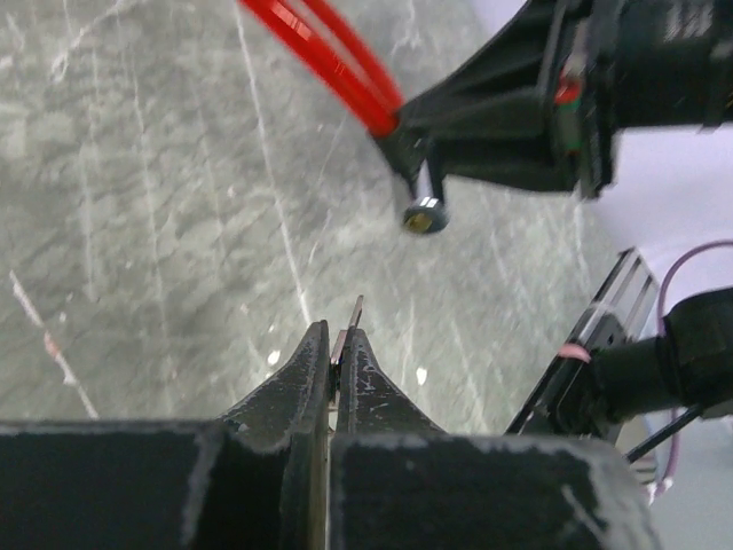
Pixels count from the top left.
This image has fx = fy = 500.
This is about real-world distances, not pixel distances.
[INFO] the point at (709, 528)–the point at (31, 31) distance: 69 cm
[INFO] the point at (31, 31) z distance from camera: 23 cm
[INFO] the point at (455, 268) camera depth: 38 cm
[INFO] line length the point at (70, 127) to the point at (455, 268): 27 cm
